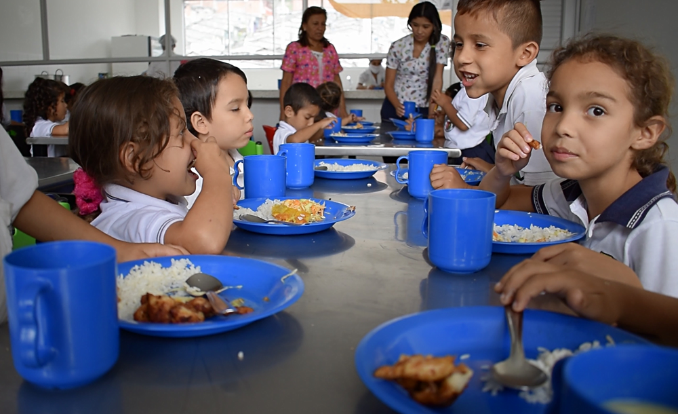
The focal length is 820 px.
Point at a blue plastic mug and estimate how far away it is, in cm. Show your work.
Pixel: (459, 229)
Endpoints: (457, 189), (460, 272)
Apparent span = sqrt((460 - 457)^2 + (272 - 189)^2) = 83 px
Real span ≈ 9.3 cm
Distance from the camera = focal length * real span / apparent span = 820 * 9.3 / 83 = 91.9 cm
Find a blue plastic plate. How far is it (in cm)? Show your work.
Pixel: (473, 343)
Endpoints: (355, 365), (646, 341)
Apparent span = sqrt((646 - 355)^2 + (365 - 341)^2) = 292 px
Real span ≈ 25.7 cm
Distance from the camera = focal length * real span / apparent span = 820 * 25.7 / 292 = 72.2 cm
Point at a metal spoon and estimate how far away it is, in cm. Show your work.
Pixel: (517, 360)
Endpoints: (509, 305), (521, 389)
Apparent span = sqrt((521 - 509)^2 + (389 - 305)^2) = 85 px
Real span ≈ 7.1 cm
Distance from the camera = focal length * real span / apparent span = 820 * 7.1 / 85 = 68.5 cm
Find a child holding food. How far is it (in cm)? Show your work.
Pixel: (150, 165)
Endpoints: (91, 85), (215, 252)
Apparent span = sqrt((215 - 91)^2 + (252 - 85)^2) = 208 px
Real span ≈ 28.2 cm
Distance from the camera = focal length * real span / apparent span = 820 * 28.2 / 208 = 111.2 cm
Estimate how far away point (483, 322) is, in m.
0.74
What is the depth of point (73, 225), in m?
1.02
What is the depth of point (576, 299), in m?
0.76
